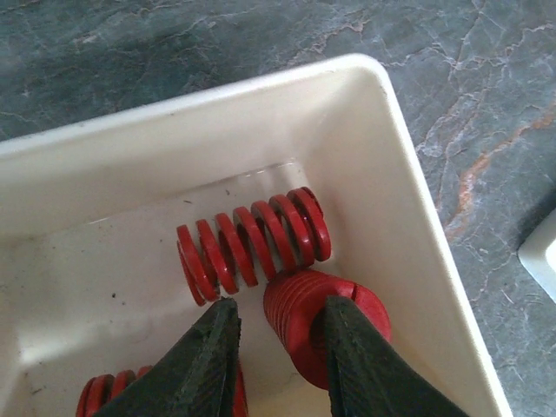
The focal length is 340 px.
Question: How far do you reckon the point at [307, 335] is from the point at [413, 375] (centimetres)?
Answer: ~4.2 cm

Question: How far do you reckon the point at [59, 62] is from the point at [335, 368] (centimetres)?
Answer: ~16.2 cm

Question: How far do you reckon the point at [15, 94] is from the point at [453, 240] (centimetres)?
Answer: ~20.3 cm

